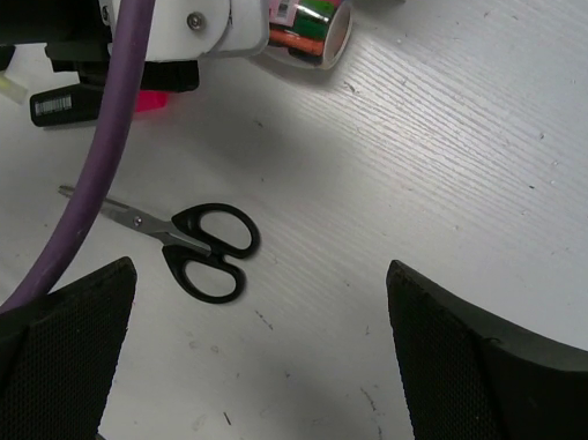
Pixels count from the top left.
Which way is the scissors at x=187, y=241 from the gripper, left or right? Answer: Left
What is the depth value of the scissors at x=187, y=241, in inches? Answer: About 11.8 inches
